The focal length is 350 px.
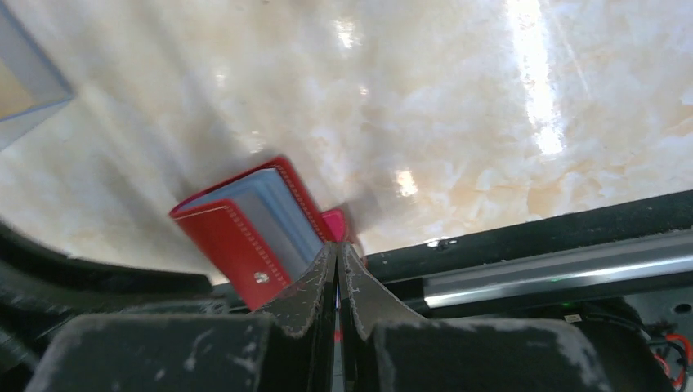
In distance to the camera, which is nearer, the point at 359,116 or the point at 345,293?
the point at 345,293

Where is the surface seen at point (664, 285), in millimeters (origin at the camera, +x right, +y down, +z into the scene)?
(161, 44, 177)

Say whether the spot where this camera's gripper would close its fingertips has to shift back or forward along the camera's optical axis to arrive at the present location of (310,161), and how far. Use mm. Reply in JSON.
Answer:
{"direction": "forward", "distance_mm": 38}

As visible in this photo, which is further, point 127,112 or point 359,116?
point 127,112

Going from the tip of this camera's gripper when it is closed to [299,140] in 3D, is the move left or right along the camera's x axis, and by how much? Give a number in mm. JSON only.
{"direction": "left", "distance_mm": 20}

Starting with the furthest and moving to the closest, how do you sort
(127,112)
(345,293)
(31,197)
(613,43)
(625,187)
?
(31,197) → (127,112) → (625,187) → (613,43) → (345,293)

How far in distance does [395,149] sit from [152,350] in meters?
0.154

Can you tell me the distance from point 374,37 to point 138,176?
6.39 inches

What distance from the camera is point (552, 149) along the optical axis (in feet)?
0.526

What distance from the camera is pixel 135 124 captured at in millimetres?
196

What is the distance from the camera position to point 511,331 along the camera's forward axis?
33 mm

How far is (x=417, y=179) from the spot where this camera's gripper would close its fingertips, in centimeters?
5.9

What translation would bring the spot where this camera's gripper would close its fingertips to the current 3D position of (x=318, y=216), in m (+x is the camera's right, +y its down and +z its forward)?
(-0.012, -0.011, 0.052)

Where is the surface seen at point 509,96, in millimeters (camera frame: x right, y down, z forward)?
(71, -44, 153)

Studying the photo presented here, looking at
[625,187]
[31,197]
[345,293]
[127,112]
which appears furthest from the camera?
[31,197]

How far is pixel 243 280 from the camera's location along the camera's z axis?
20.4 centimetres

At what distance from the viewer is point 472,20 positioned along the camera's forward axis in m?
0.141

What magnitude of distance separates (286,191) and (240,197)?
26 mm

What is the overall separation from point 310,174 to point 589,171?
0.441ft

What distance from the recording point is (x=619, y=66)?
0.139 m

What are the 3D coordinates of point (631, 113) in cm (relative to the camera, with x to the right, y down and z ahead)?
(12.0, -3.6, 14.7)

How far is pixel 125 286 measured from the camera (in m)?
0.197

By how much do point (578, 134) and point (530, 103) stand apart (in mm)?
27

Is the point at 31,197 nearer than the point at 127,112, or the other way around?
the point at 127,112

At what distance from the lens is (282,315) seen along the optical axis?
0.238ft

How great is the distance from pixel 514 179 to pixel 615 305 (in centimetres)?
9.1

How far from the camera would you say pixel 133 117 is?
193mm
